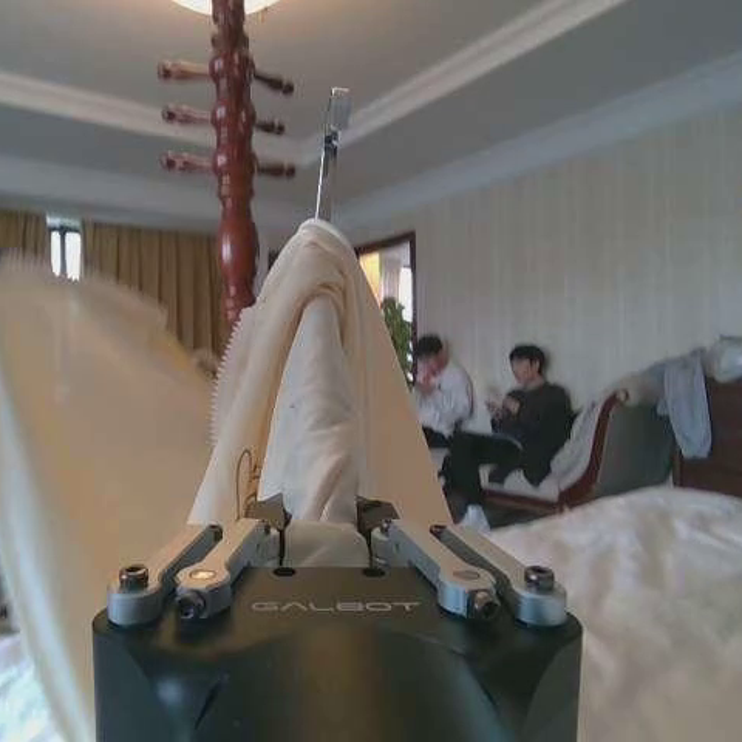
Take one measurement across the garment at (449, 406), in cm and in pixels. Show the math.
Physical size ≈ 35.3 cm
Endpoints: (433, 383), (461, 422)
Size in the image = √((461 - 433)² + (422 - 383)²) = 48 px
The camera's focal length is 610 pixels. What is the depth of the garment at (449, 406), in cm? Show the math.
Depth = focal length · physical size / size in the image = 610 · 35.3 / 48 = 448.6 cm
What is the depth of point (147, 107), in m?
3.751
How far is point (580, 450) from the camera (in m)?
2.990
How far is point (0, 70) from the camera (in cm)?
325.3
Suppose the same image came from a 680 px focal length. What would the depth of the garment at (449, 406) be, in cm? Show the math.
Depth = focal length · physical size / size in the image = 680 · 35.3 / 48 = 500.1 cm
